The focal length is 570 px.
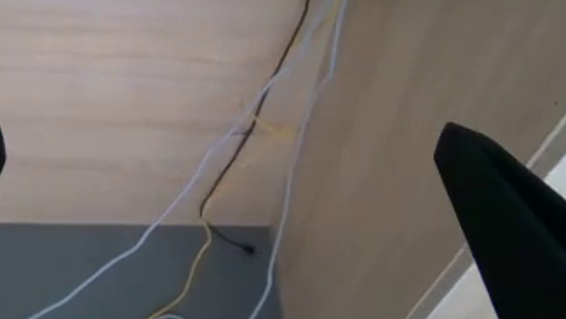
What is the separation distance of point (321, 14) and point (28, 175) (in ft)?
2.228

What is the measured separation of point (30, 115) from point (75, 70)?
144 mm

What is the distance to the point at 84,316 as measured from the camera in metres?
1.158

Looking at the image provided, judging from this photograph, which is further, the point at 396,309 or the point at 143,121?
the point at 143,121

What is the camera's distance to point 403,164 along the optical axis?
0.762 m

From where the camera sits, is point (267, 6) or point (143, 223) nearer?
point (267, 6)

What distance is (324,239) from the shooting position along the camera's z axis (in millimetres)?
1020

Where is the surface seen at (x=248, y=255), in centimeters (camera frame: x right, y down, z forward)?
(-8.2, 22.1, 132.6)

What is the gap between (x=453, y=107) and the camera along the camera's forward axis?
0.658 m

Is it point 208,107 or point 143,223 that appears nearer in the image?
point 208,107

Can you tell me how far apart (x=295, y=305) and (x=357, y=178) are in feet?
1.327

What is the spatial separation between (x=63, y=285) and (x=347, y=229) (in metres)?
0.651

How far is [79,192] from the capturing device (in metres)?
1.215

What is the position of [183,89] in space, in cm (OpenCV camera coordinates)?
(-18.4, -12.8, 105.4)

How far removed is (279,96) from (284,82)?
3.4 cm

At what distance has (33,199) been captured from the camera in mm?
1208

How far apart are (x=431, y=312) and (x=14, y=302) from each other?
869 millimetres

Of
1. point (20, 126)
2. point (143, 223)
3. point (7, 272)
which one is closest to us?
point (20, 126)

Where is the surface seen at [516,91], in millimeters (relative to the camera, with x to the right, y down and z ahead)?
(207, -61, 564)

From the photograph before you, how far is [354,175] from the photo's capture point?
0.907 meters

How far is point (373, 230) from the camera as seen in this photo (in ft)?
2.742

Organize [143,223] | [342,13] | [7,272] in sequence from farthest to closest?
[143,223] > [7,272] > [342,13]

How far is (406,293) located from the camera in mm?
743
